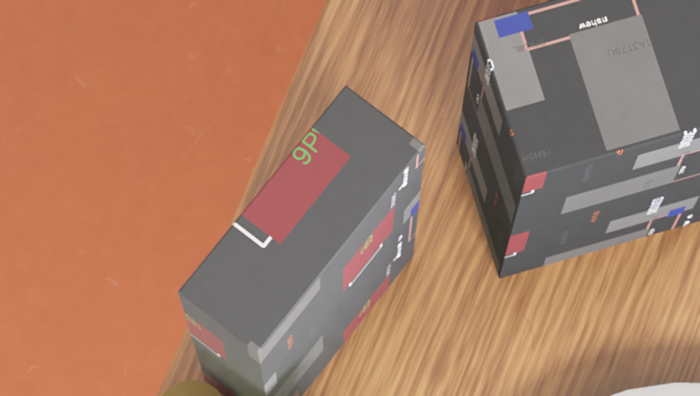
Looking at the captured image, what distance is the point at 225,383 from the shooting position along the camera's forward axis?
1.09 meters

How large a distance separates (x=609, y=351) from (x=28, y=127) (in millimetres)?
1029

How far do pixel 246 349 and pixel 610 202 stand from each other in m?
0.18

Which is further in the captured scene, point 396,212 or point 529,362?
point 529,362

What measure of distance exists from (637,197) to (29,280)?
1.07 metres

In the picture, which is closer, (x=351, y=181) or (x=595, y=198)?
(x=351, y=181)

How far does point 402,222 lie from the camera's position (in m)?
1.04

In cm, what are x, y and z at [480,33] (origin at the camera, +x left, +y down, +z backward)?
(-4.8, -6.1, -98.2)

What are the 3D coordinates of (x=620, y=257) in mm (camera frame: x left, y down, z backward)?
(-116, 26, -1144)

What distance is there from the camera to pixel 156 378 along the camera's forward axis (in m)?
2.04

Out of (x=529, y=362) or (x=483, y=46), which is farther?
(x=529, y=362)

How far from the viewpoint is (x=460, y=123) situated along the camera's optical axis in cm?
112.1

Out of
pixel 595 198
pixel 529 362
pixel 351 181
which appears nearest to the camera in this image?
pixel 351 181

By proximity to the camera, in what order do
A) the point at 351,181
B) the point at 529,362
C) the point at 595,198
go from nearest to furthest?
the point at 351,181 → the point at 595,198 → the point at 529,362

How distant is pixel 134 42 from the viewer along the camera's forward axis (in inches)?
82.94

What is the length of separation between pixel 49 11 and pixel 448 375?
1044mm

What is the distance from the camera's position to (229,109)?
6.869ft

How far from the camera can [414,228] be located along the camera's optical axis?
3.569 feet

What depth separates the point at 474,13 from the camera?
1.17 metres

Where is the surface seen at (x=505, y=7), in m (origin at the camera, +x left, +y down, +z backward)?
(-0.068, -0.084, -1.170)

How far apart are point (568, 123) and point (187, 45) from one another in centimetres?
115.5

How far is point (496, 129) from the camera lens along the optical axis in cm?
101.0

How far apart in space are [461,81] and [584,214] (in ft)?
0.41
